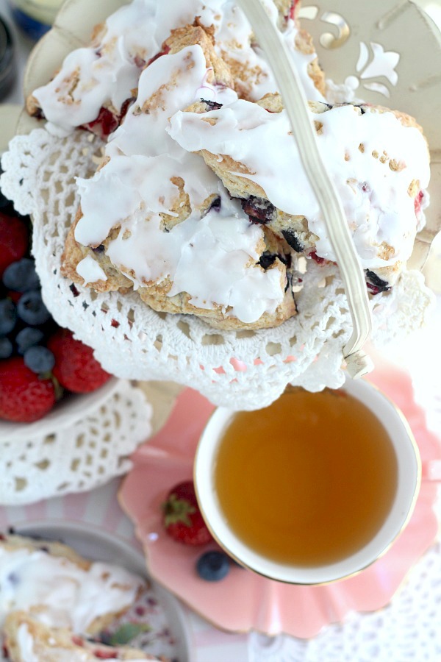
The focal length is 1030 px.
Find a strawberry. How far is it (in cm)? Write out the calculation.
Position in the image: (184, 515)
Edge pixels: (175, 485), (194, 544)
Size in pixels = sqrt((194 - 175)**2 + (544 - 485)**2) = 62 px
Actual size ~ 2.8 cm
Distance = focal length * actual size / size in pixels = 1030 * 2.8 / 62 = 46.5 cm
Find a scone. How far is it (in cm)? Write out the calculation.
Position in the image: (176, 210)
Edge pixels: (143, 71), (209, 323)
Size in pixels = sqrt((209 - 143)**2 + (323 - 71)**2) = 260 px
Actual size ~ 9.0 cm
Distance = focal length * actual size / size in pixels = 1030 * 9.0 / 260 = 35.7 cm
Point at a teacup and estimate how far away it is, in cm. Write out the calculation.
Position in the image: (311, 477)
Edge pixels: (201, 507), (419, 457)
Size in pixels = sqrt((419 - 201)**2 + (507 - 457)**2) = 224 px
Actual size ~ 10.0 cm
Distance = focal length * actual size / size in pixels = 1030 * 10.0 / 224 = 46.0 cm
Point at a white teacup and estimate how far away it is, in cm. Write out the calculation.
Position in the image: (346, 563)
Edge pixels: (207, 521), (419, 470)
Size in pixels = sqrt((419 - 207)**2 + (521 - 470)**2) = 218 px
Actual size ~ 9.3 cm
Distance = focal length * actual size / size in pixels = 1030 * 9.3 / 218 = 43.9 cm
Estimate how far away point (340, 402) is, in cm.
46.1
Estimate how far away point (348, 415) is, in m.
0.46
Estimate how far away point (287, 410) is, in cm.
46.6
